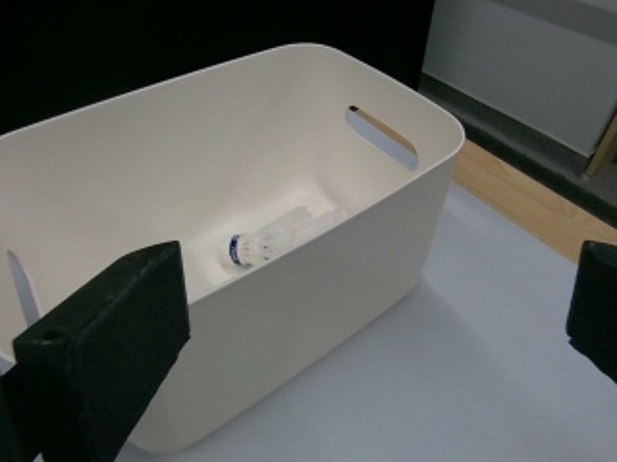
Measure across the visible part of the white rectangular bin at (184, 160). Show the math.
Actual size ≈ 22.1 cm
Edges: (172, 79), (275, 387)
Size in pixels = √((275 - 172)² + (387 - 79)²) = 325 px
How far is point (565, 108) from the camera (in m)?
1.337
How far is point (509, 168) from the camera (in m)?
0.488
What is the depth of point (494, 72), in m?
1.453
